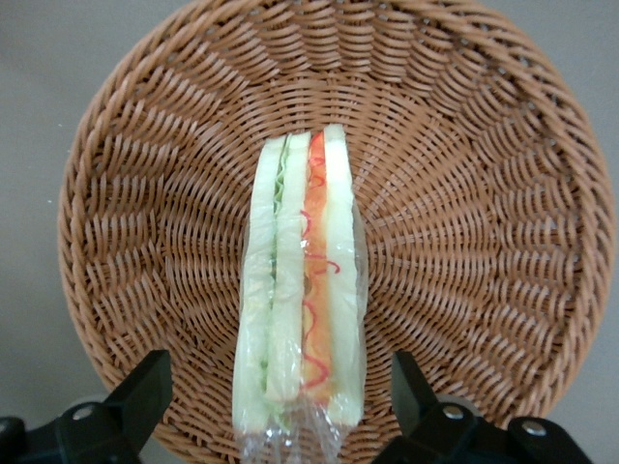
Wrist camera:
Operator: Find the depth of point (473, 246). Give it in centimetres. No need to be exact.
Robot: 23 centimetres
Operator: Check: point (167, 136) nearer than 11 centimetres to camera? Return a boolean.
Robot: False
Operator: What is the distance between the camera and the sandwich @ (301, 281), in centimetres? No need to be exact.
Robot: 15 centimetres
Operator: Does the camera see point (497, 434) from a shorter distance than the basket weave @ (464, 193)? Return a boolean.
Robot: True
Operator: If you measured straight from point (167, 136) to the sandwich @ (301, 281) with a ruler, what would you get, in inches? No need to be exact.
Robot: 5 inches
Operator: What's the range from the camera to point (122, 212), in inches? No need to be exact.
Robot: 9 inches
